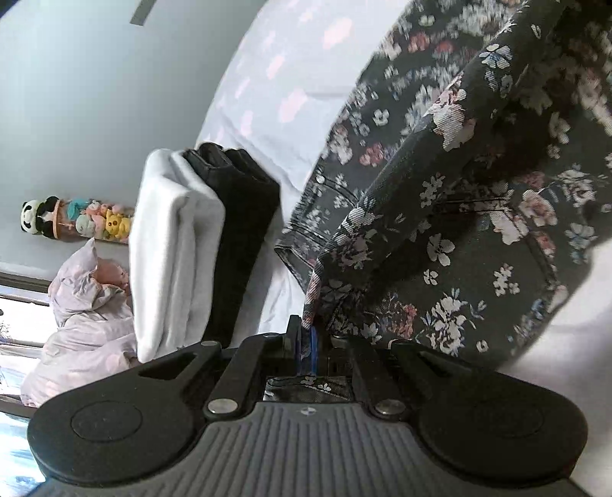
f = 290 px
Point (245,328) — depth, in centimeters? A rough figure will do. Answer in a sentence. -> The estimated depth of point (245,328) from the camera is 39 centimeters.
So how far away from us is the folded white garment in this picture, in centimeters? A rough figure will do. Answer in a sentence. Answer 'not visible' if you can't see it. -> From the viewpoint of this photo, the folded white garment is 29 centimeters away.
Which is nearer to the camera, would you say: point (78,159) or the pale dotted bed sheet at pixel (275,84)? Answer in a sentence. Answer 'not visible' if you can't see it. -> For point (78,159) versus the pale dotted bed sheet at pixel (275,84), closer to the camera is the pale dotted bed sheet at pixel (275,84).
